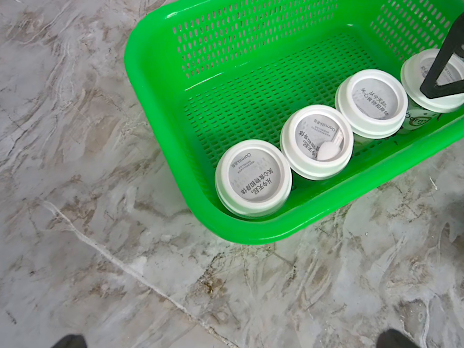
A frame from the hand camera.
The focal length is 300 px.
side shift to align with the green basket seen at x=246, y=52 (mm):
right 21
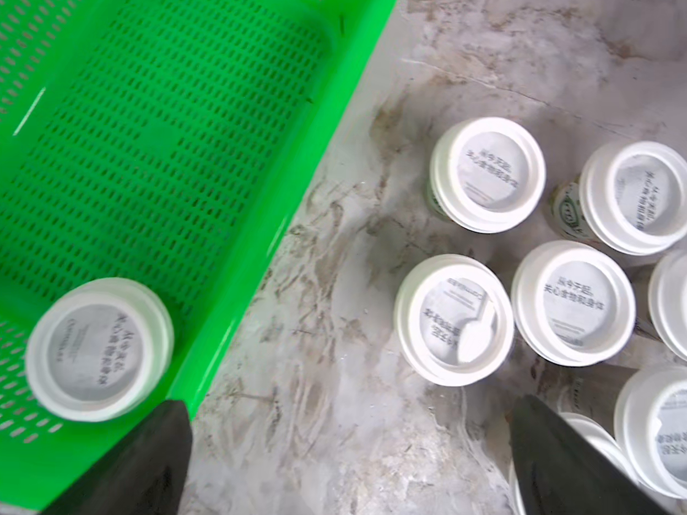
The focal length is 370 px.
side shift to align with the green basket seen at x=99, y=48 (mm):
left 203
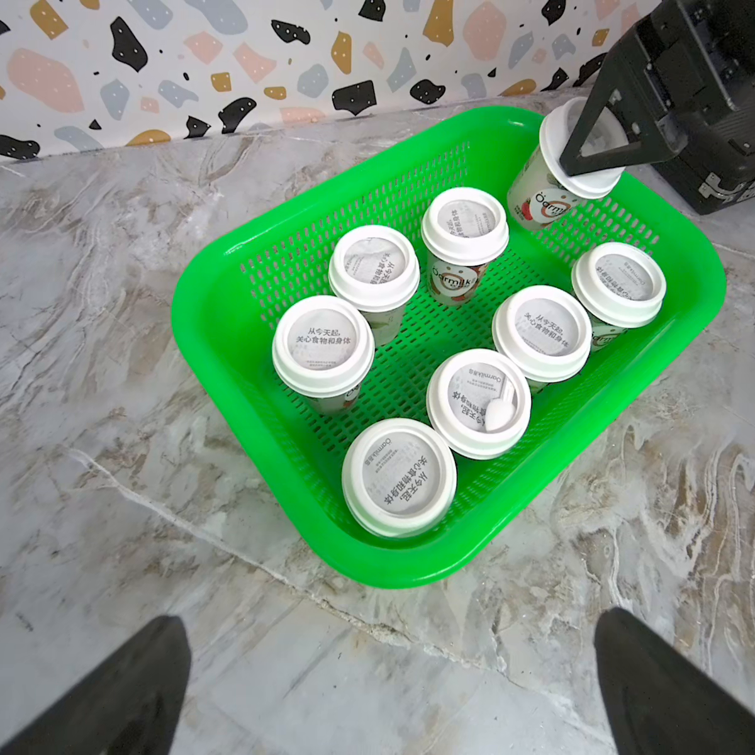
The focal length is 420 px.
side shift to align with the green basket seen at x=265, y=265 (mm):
left 98
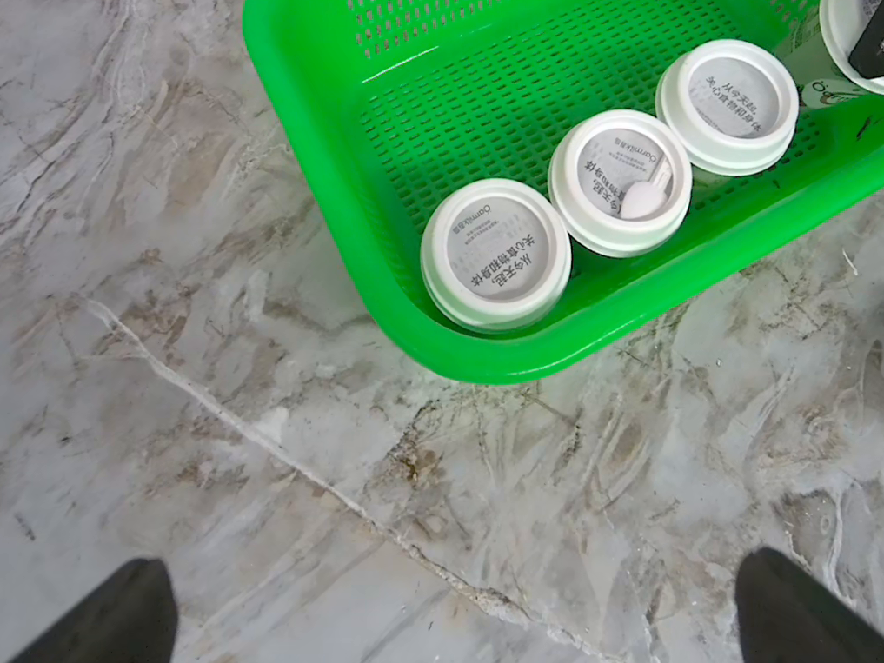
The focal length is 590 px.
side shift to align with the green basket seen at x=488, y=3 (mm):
right 25
